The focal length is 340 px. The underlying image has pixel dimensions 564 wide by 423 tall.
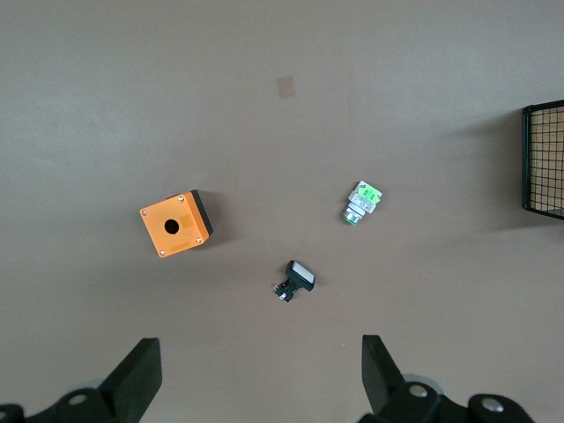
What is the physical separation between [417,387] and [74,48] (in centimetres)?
60.7

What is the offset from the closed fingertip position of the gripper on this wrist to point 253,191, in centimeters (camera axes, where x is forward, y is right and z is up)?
(37.2, -3.9, 9.9)

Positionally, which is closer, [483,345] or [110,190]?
[110,190]

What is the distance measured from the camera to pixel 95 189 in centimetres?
54.2

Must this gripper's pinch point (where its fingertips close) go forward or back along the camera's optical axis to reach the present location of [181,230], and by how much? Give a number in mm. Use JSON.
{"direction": "forward", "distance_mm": 322}

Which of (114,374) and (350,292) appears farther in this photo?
(350,292)

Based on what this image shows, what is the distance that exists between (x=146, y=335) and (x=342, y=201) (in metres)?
0.41

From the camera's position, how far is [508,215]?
1.758ft

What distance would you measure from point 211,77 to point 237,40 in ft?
0.21

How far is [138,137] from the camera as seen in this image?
52.4 centimetres

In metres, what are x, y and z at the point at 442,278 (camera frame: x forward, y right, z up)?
(0.559, 0.260, -0.103)

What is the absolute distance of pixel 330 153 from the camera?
52.2 cm

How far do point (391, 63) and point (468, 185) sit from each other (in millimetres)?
221

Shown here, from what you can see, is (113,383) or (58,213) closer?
(113,383)

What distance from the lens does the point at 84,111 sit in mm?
518

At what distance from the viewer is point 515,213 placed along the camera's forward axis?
0.54 meters

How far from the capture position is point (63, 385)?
0.62m

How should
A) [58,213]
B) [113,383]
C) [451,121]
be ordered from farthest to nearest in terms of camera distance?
[58,213], [451,121], [113,383]

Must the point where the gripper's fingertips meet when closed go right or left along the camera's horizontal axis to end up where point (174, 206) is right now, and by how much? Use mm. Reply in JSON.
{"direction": "left", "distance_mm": 145}

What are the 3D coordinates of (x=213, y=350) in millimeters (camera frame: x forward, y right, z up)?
(596, -124, -236)

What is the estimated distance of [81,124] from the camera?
1.712 feet

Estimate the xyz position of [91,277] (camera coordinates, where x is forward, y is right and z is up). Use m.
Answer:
(0.572, -0.327, -0.104)

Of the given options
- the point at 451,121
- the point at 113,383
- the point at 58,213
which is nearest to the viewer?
the point at 113,383

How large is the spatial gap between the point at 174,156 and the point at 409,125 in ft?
1.19

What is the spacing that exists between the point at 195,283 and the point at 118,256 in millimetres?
134

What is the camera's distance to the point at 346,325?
580 millimetres

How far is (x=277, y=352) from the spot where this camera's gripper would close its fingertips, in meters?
0.46
